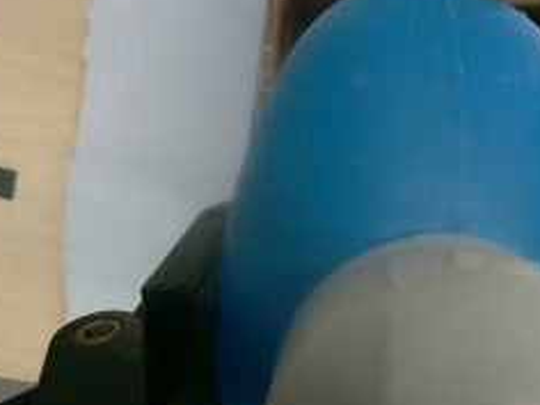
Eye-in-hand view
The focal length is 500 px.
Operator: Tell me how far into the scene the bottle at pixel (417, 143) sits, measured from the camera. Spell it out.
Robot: seven centimetres
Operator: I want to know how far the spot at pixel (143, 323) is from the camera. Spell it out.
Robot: eight centimetres
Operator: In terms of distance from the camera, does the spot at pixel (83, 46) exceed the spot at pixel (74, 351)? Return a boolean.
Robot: true
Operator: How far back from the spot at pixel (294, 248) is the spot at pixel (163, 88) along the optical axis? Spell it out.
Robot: twenty-seven centimetres
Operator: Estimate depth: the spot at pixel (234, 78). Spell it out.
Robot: thirty-three centimetres
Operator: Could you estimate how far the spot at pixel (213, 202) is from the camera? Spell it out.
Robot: thirty-five centimetres
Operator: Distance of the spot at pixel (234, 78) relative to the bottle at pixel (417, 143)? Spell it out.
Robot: twenty-eight centimetres
